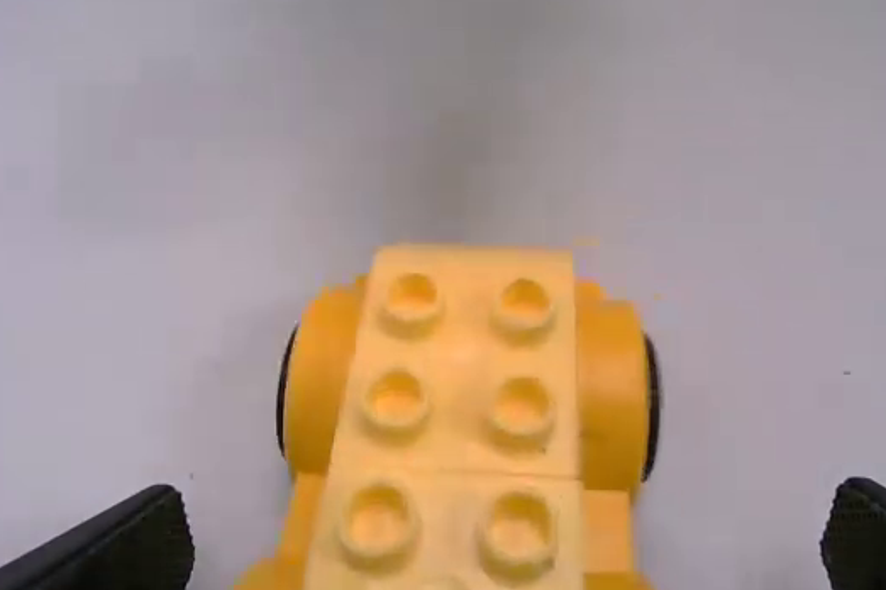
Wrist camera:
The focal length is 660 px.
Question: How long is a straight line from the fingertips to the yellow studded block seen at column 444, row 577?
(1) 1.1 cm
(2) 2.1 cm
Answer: (2) 2.1 cm

